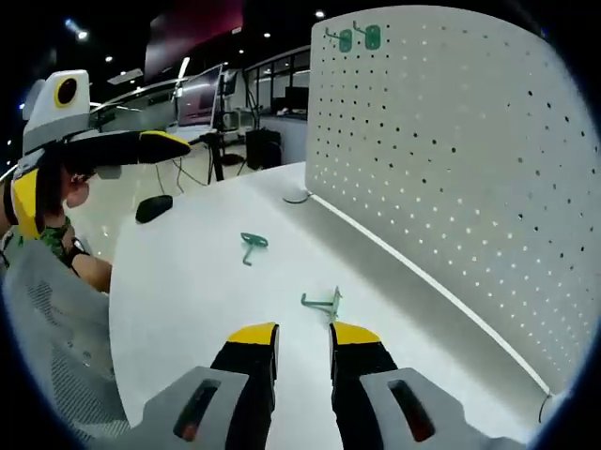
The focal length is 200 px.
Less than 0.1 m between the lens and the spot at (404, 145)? no
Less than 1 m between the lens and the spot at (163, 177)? no
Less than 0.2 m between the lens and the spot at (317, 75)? no
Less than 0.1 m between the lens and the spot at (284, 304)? no
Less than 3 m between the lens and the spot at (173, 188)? yes
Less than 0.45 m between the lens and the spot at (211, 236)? yes
